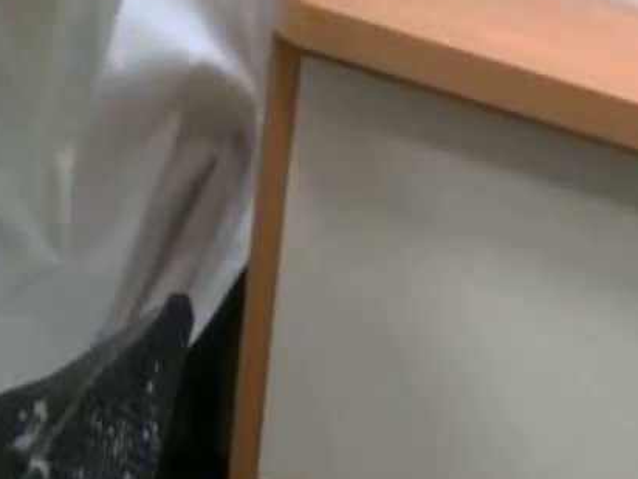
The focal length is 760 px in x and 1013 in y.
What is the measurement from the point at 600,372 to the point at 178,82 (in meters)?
0.214

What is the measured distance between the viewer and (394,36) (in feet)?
0.883

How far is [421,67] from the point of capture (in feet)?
0.880

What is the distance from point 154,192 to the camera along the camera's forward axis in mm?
363

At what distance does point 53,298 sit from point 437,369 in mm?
148

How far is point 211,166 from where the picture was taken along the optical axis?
1.437 feet

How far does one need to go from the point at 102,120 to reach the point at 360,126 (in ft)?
0.318

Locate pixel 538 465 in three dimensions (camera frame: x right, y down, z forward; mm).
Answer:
(93, 72, 307)

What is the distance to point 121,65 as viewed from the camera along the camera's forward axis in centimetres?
30.0

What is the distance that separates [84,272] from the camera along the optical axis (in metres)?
0.306

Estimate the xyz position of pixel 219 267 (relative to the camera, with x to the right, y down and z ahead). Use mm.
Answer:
(-53, 12, 431)

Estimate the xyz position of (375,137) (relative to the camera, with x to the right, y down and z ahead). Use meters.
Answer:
(0.023, -0.029, 0.291)

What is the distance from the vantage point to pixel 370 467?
32.8 cm

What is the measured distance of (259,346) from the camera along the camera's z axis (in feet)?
1.072

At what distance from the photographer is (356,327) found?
1.030 ft
